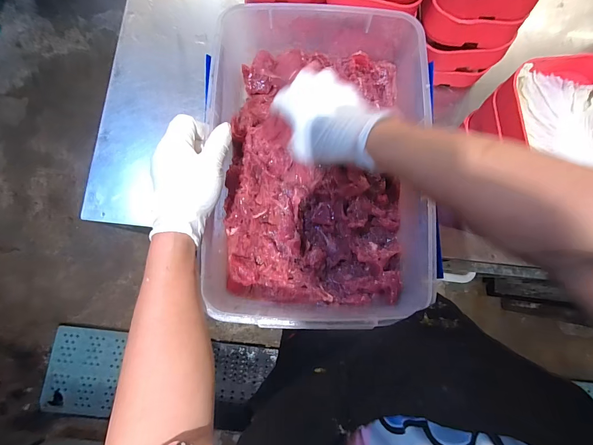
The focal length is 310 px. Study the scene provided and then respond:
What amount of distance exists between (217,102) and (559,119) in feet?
1.286

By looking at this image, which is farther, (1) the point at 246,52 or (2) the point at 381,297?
(1) the point at 246,52

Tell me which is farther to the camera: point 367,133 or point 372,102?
point 372,102

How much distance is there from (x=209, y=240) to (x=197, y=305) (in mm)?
71

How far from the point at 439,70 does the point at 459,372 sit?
41.9 centimetres

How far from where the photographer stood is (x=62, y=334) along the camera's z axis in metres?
1.213

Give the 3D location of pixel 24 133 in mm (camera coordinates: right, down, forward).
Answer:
(-1102, -363, 1283)

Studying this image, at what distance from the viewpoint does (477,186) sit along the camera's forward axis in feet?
0.725

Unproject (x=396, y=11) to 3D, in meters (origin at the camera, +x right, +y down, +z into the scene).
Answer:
(0.119, -0.251, 0.360)

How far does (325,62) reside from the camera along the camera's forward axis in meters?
0.443

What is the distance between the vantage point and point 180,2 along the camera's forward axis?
504 mm

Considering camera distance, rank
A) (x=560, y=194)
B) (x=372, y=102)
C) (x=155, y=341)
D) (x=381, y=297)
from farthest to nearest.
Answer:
(x=372, y=102) → (x=381, y=297) → (x=155, y=341) → (x=560, y=194)

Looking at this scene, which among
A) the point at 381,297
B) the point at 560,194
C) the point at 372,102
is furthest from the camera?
the point at 372,102

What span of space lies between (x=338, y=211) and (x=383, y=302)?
129mm

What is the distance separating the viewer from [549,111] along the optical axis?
34.6cm

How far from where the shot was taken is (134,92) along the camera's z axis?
18.68 inches

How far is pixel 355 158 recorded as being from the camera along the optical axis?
0.922 feet

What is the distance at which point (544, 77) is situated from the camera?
356mm

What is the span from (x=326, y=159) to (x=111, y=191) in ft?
1.121

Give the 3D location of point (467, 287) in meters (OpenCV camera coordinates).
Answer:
(0.713, 0.268, 1.261)

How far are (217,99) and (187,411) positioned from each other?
12.47 inches

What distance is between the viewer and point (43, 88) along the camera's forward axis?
4.205ft

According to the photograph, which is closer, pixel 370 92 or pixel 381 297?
pixel 381 297
